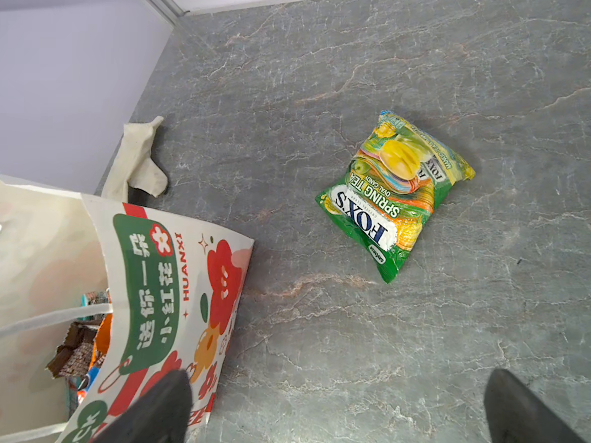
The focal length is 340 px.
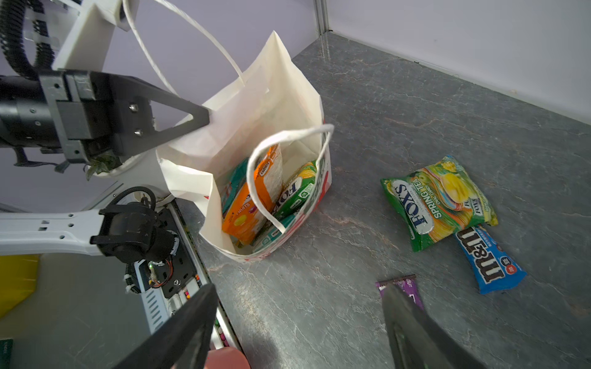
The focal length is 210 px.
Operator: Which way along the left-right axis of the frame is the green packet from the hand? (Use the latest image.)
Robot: Right.
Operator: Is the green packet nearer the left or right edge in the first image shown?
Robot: Right.
